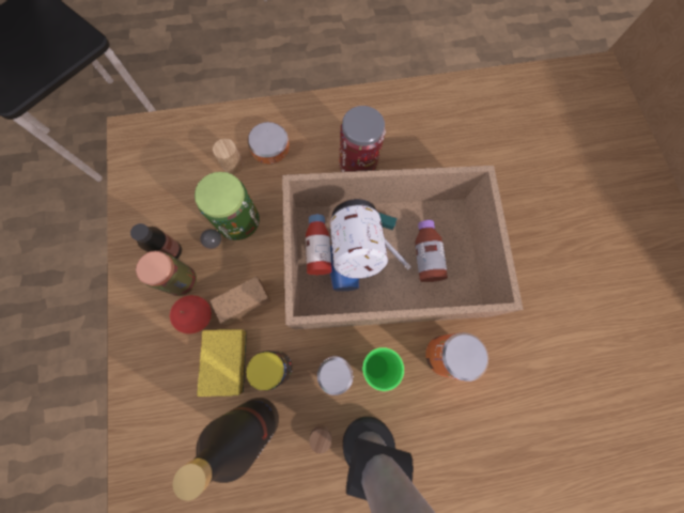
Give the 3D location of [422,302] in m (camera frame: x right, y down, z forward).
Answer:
(0.157, 0.090, 0.671)

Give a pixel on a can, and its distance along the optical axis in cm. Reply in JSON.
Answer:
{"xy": [457, 356], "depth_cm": 54.2}

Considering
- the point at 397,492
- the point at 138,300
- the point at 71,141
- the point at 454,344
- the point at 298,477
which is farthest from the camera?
the point at 71,141

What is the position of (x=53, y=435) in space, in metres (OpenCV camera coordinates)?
(-1.077, 0.669, 1.288)

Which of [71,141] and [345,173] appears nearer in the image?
[345,173]

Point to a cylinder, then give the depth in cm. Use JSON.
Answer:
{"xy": [320, 439], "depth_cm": 57.6}

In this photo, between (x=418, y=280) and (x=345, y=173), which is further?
(x=418, y=280)

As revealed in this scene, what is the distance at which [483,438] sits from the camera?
2.006 ft

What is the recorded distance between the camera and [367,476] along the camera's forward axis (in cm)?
39.8

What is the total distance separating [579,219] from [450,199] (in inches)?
10.93

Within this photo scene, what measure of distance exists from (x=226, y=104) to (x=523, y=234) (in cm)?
71.1

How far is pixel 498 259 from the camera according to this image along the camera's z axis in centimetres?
60.2

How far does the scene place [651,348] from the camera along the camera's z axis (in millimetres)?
661

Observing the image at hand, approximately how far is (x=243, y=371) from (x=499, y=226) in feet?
1.703

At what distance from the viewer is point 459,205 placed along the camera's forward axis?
28.65 inches

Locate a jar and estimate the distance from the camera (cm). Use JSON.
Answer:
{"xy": [268, 370], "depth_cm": 52.4}

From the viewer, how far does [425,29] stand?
1852 mm

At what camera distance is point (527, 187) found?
2.450ft

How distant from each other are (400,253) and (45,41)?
146.9cm

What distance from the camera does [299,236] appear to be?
0.701 m
